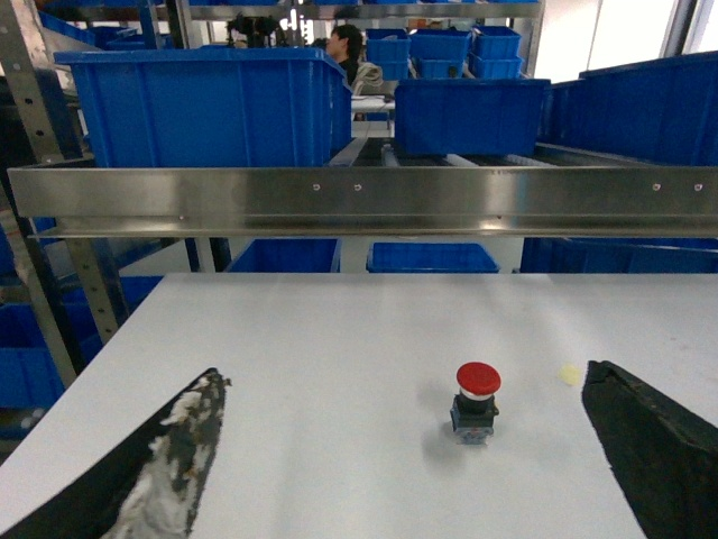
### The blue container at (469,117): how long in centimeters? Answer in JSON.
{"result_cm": 32.8}

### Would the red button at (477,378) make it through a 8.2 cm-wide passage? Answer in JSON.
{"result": true}

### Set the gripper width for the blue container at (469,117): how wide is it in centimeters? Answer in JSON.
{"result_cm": 16.1}

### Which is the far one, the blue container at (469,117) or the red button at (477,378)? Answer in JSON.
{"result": "blue container"}

